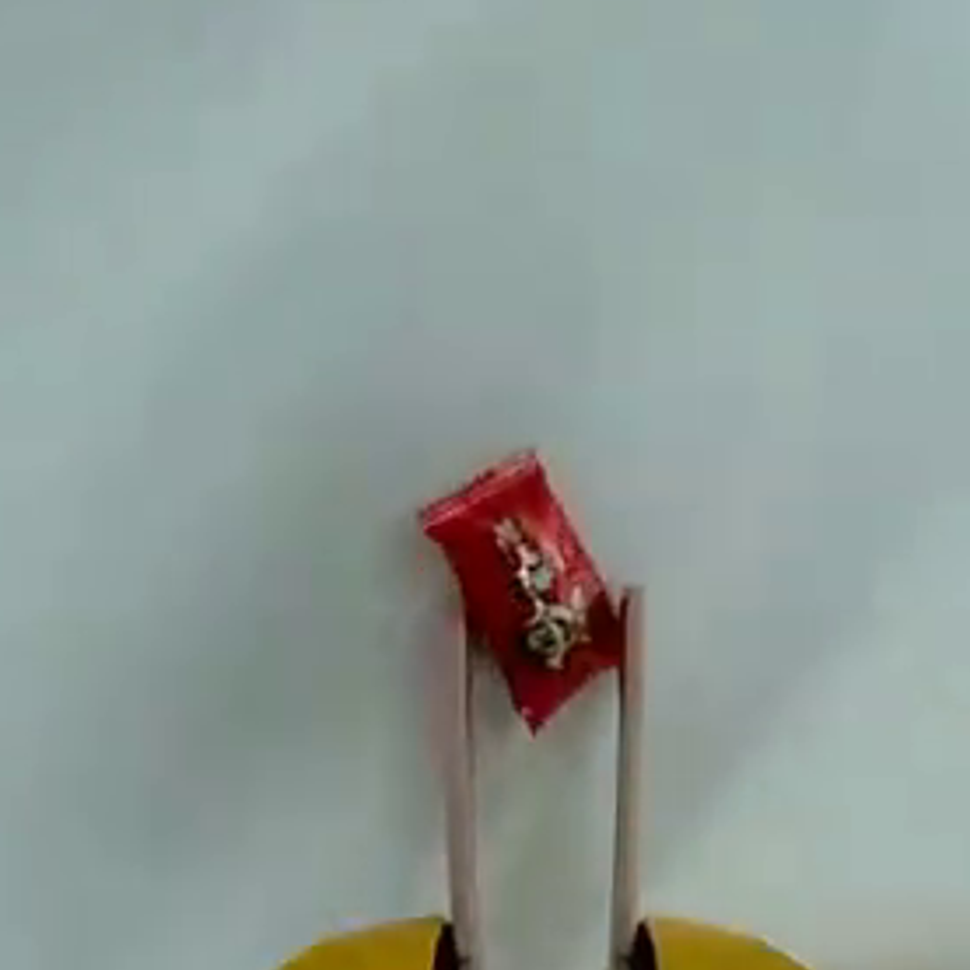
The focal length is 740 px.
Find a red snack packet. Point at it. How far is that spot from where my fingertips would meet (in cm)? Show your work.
Where the fingertips would meet: at (610, 877), depth ≈ 12.8 cm
Red snack packet: at (541, 607), depth ≈ 12.4 cm
Ahead = object depth - fingertip depth = 12.4 - 12.8 = -0.4 cm
Right of the fingertips ≈ -1.3 cm
Down from the fingertips ≈ -5.0 cm
Straight-line distance = √(ahead² + right² + down²) = √((-0.4)² + (-1.3)² + (-5.0)²) = 5.2 cm
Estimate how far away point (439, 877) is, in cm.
13.9
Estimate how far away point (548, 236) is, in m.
0.131
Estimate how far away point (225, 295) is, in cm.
12.6
